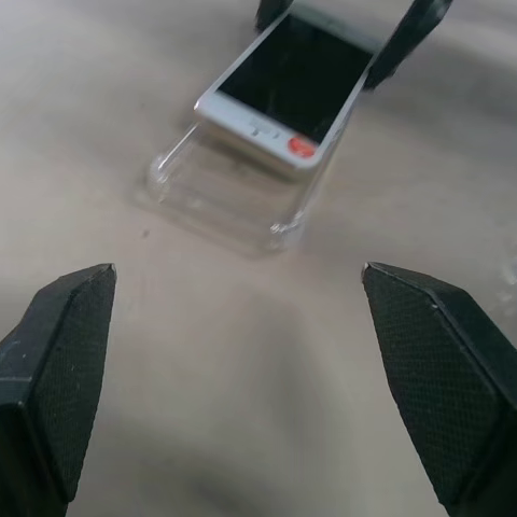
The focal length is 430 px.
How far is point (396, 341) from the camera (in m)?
0.084
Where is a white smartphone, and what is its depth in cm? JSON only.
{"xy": [281, 119], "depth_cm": 18.1}
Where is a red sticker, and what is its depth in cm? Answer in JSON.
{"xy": [303, 148], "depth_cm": 17.3}
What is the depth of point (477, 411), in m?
0.060
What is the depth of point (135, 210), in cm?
15.8
